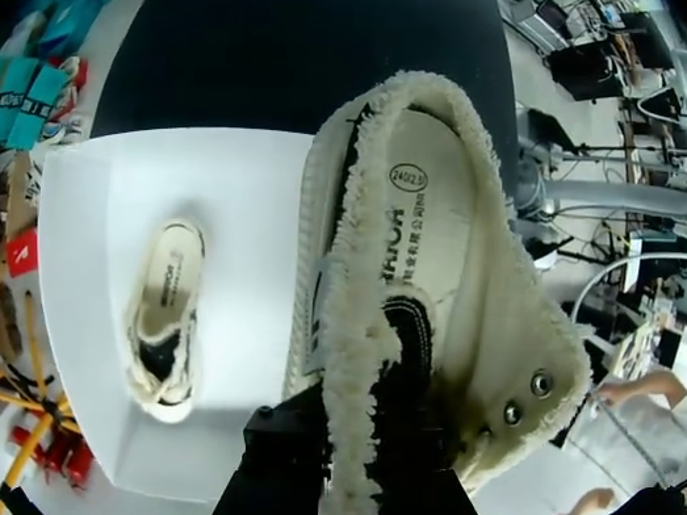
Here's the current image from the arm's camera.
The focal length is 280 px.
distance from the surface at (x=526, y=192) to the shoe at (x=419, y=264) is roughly 123.6 cm
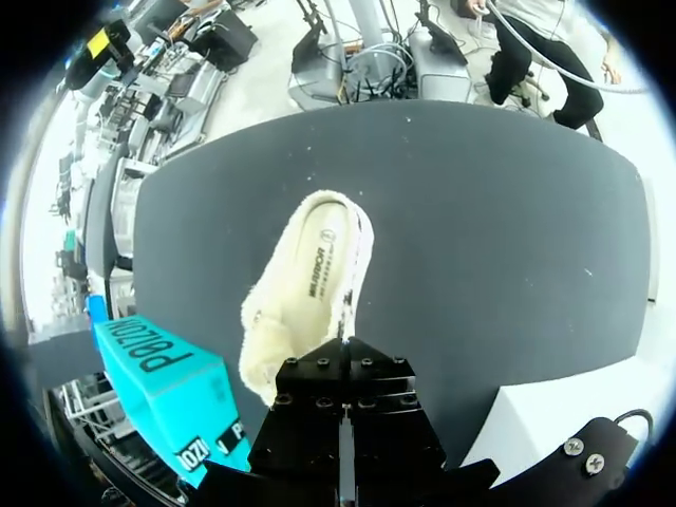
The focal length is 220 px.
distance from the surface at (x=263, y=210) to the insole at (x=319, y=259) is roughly 12.9 cm
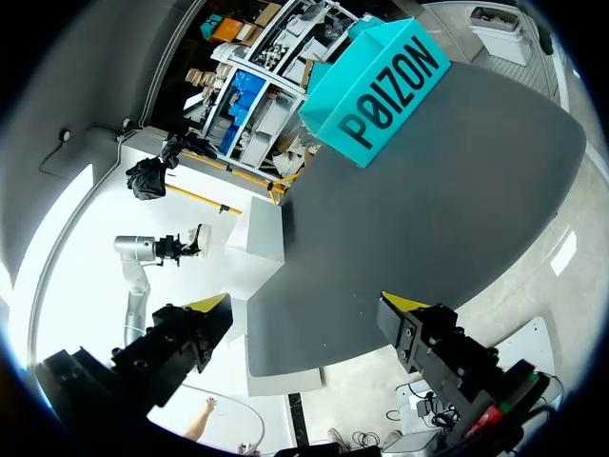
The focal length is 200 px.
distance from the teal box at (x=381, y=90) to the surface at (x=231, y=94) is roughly 236.8 cm
